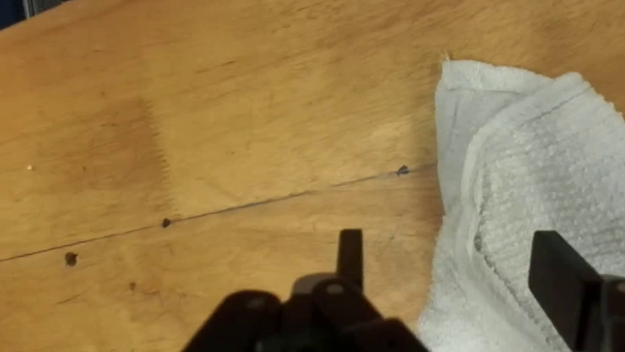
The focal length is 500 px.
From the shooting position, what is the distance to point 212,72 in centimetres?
28.0

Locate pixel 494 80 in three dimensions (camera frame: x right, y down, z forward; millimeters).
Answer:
(80, -42, 216)

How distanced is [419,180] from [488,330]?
0.076m

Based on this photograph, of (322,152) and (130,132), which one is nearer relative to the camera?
(322,152)

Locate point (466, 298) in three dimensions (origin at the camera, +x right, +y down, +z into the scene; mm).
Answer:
(65, 52, 205)

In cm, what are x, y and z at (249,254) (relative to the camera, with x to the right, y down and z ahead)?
(-3.4, 4.3, 27.9)

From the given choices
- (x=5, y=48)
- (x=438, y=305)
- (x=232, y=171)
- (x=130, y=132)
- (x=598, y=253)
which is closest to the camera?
(x=598, y=253)

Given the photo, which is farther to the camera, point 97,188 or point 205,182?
point 97,188

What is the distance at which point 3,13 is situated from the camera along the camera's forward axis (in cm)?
139.4

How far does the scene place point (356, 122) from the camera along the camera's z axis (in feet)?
0.821

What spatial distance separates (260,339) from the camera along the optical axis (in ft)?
0.344

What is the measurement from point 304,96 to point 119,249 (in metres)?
0.150

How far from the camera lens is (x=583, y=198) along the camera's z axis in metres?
0.182

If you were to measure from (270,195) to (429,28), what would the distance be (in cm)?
11.8

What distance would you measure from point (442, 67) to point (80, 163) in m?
0.225

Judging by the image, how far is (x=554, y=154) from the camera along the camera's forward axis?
18.6cm

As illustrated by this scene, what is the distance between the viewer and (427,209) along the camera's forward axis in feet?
0.786

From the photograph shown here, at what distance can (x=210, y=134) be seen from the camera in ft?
0.929

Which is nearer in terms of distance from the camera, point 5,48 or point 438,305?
point 438,305

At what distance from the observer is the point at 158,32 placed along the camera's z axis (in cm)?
29.2

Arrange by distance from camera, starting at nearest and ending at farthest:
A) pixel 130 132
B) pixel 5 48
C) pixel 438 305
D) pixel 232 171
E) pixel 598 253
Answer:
pixel 598 253 < pixel 438 305 < pixel 232 171 < pixel 130 132 < pixel 5 48

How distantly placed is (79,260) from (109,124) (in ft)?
0.290

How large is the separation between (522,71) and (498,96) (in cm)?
1.7
